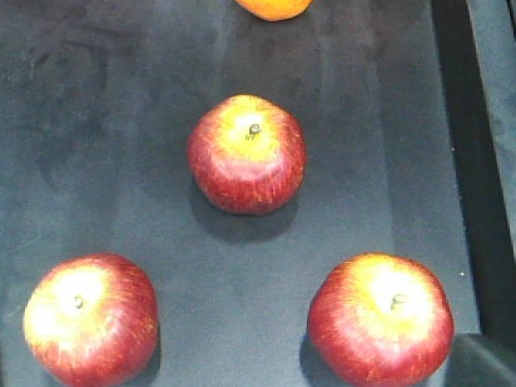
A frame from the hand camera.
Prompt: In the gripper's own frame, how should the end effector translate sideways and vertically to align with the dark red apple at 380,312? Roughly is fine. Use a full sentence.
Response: Aligning the claw with the dark red apple at 380,312 in the end effector's frame takes 8 cm right and 9 cm down.

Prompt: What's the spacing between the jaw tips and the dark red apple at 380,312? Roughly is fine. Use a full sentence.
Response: From the fingertips, the distance to the dark red apple at 380,312 comes to 22 cm.

